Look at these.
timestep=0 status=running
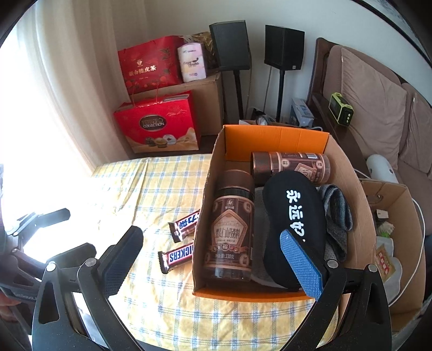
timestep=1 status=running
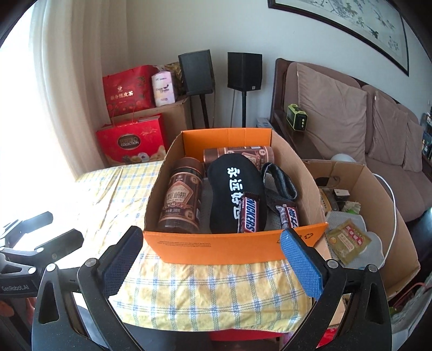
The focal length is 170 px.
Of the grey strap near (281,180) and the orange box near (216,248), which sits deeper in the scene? grey strap
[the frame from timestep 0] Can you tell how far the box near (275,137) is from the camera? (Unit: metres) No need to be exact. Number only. 0.32
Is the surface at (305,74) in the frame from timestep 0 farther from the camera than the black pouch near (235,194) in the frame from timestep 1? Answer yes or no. yes
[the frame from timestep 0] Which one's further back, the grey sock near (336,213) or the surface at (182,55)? surface at (182,55)
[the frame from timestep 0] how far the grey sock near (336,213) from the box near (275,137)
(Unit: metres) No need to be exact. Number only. 0.19
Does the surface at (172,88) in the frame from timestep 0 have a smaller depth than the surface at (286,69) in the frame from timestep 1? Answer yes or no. yes
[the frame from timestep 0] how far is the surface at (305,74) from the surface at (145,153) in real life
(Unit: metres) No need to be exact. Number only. 0.99
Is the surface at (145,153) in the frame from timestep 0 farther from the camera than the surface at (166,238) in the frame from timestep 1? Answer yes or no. yes
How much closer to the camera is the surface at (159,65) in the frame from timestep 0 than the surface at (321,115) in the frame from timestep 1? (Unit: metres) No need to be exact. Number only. 0.19
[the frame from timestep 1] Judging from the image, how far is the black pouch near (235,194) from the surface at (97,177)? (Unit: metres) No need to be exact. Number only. 0.43
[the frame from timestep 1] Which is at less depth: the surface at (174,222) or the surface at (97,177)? surface at (174,222)
